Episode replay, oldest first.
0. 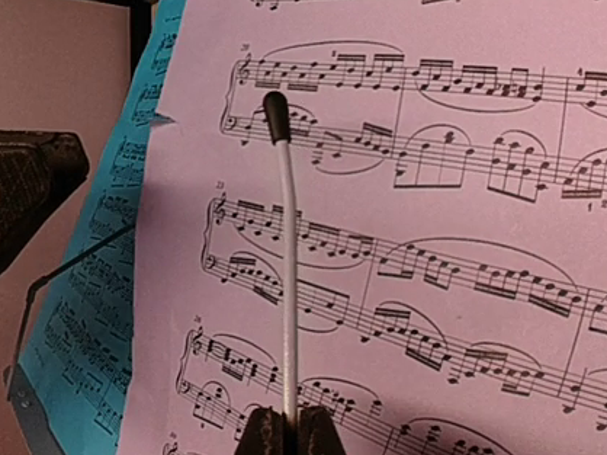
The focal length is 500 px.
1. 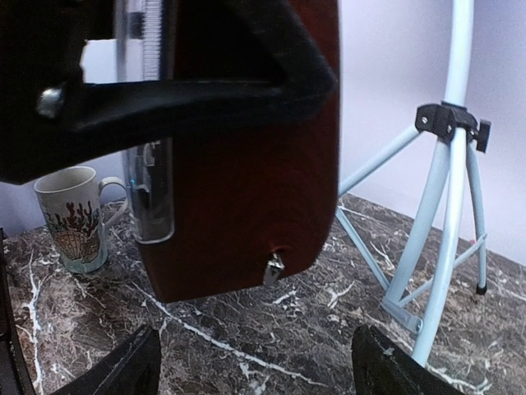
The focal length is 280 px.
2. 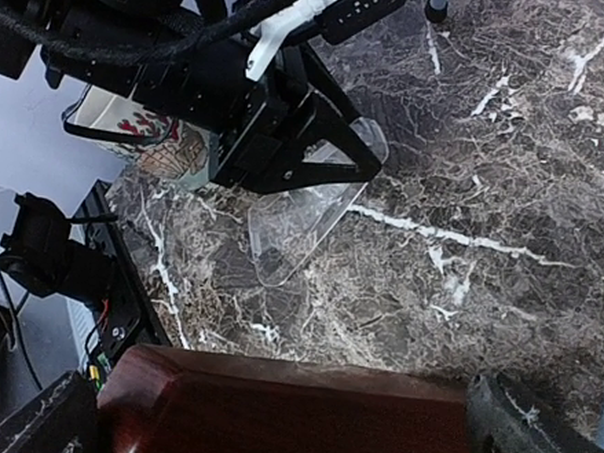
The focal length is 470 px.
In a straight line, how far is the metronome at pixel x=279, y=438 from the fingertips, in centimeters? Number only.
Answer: 1.1
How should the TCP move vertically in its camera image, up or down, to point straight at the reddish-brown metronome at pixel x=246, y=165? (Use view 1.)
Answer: up
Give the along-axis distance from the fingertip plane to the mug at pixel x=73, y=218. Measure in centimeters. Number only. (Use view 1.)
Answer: 20.8
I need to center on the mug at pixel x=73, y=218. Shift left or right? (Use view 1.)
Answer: left
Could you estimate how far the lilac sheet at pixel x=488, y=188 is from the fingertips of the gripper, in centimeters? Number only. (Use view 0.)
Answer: 6.9
